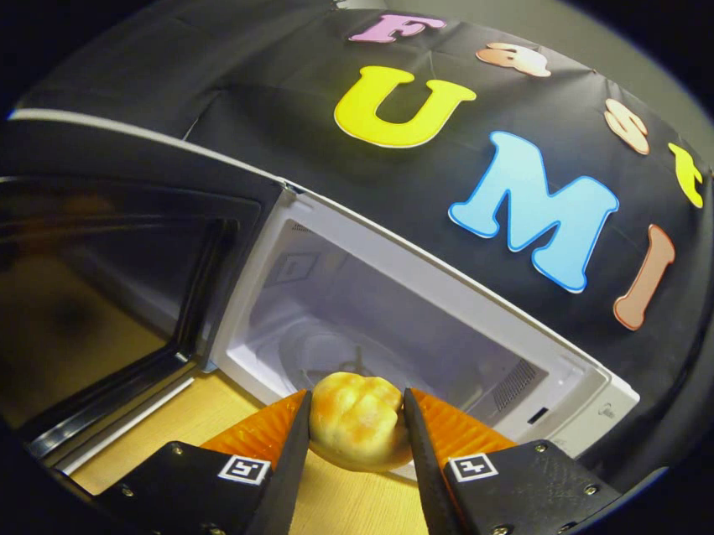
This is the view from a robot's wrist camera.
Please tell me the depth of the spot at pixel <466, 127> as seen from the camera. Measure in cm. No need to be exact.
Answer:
About 49 centimeters
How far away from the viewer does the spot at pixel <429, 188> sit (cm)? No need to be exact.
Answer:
About 51 centimeters
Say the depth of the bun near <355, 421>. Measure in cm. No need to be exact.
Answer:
About 11 centimeters
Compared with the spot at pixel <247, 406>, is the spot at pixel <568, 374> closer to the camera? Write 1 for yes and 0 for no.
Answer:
1
